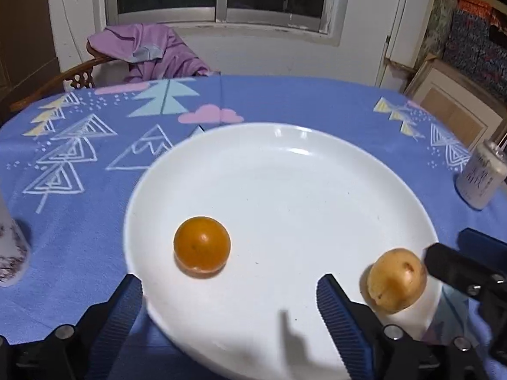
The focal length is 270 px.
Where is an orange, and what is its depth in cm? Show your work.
Pixel: (201, 247)
Edge pixels: (202, 216), (202, 274)
Apparent size = 274 - 216 = 58 px
Physical size ~ 3.8 cm
Depth = focal length * physical size / apparent size = 270 * 3.8 / 58 = 17.7 cm
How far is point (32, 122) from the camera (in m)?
0.34
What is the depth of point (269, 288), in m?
0.18
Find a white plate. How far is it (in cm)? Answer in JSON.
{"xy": [320, 184], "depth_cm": 25.9}
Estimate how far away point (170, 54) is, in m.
0.80
